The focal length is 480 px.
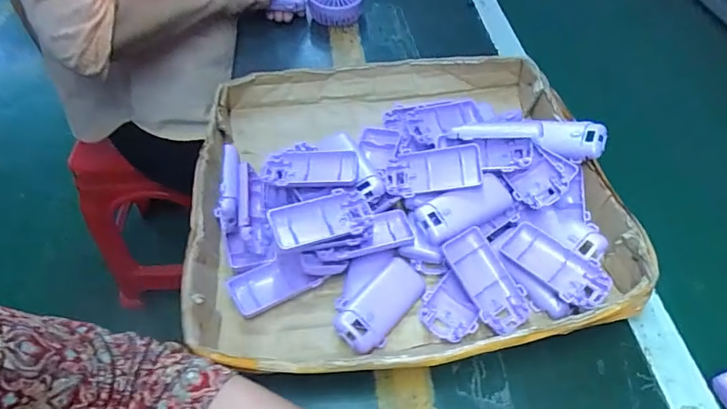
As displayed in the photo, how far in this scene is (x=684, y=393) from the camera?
1.319 feet

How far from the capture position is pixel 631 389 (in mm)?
407

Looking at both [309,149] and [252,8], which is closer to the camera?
[309,149]

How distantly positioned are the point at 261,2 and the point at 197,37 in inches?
4.47

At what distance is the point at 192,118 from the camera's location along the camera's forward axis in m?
0.822

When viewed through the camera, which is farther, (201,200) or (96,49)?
(96,49)

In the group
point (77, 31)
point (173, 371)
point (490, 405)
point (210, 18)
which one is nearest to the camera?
point (173, 371)

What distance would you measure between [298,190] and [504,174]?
0.685 ft

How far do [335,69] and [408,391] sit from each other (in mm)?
406

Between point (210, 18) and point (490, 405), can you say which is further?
point (210, 18)

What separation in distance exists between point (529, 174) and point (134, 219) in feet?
4.658

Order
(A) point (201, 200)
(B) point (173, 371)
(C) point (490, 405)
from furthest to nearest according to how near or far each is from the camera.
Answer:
(A) point (201, 200) > (C) point (490, 405) > (B) point (173, 371)

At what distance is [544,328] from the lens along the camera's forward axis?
1.251ft

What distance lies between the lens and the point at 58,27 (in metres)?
0.578

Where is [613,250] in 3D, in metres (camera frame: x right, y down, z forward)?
(0.240, 0.044, 0.456)

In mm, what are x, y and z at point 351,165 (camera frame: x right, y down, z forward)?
(-12, -39, 476)

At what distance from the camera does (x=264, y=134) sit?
60.7cm

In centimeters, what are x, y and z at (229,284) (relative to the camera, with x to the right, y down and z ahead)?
(-12.4, 7.5, 44.2)

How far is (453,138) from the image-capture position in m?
0.488

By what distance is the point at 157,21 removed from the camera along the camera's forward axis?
2.222ft

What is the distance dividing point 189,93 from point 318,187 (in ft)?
1.447

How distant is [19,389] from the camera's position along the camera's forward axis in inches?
10.24

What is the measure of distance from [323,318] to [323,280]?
0.115 ft
